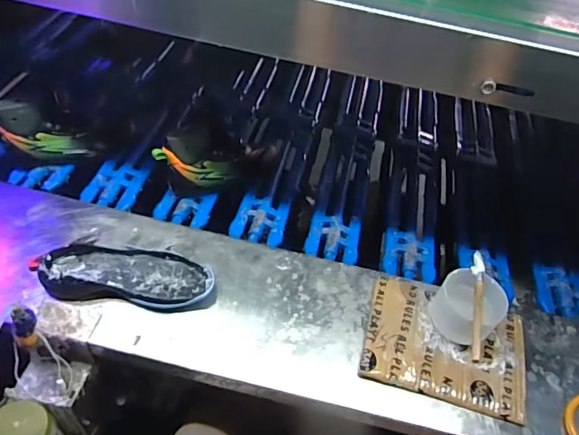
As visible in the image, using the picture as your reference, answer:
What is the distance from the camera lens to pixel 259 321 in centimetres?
68.2

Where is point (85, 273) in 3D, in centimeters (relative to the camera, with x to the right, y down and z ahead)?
(-29.8, 8.3, 66.8)

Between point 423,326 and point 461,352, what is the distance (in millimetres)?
64

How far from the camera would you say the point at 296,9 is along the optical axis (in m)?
1.14

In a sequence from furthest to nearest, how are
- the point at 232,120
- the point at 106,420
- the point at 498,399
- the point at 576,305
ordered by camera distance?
the point at 106,420
the point at 232,120
the point at 576,305
the point at 498,399

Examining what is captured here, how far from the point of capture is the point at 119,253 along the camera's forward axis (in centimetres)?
70.2

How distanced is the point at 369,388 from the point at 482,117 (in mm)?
865

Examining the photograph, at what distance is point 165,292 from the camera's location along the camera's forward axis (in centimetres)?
67.4

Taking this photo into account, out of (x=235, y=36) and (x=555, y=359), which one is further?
(x=235, y=36)

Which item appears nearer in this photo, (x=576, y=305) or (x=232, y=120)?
(x=576, y=305)

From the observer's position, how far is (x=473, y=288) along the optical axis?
2.158 ft

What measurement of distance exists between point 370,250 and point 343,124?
32.2cm

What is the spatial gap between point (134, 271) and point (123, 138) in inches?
14.87

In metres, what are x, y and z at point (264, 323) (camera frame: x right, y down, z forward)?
(-0.038, 0.160, 0.680)

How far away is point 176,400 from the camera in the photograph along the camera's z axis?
128.4 cm

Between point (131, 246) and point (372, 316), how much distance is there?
394 mm

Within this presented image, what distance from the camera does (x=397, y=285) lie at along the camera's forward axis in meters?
0.75

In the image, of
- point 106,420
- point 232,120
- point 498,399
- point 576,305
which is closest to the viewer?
point 498,399

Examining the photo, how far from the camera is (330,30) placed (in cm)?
119.0

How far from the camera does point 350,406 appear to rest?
611 mm

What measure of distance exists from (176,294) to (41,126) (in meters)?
0.43

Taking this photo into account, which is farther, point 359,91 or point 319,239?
point 359,91

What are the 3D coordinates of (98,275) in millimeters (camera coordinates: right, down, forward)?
(-281, 86, 671)
